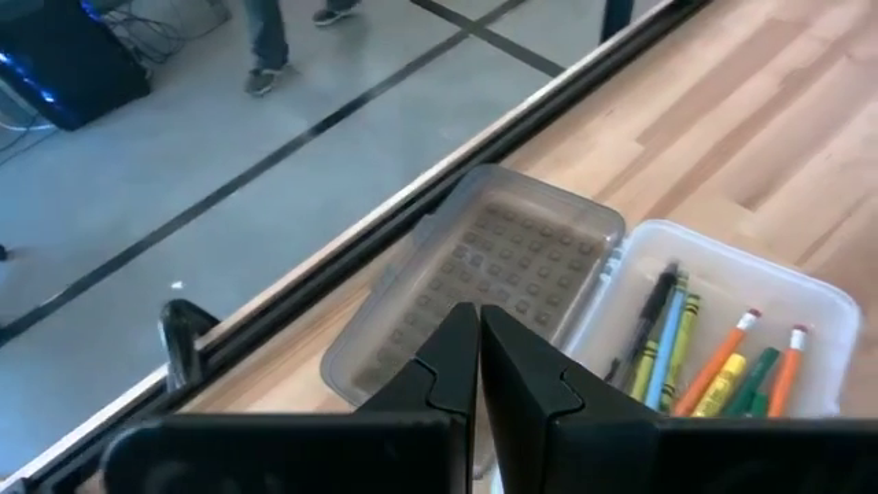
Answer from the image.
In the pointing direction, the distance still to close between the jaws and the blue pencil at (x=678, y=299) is 0.179 m.
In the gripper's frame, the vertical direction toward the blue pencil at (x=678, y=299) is down.
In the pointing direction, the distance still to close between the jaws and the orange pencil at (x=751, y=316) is 0.165 m.
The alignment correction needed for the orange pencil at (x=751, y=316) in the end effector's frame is 0.195 m to the right and 0.086 m down.
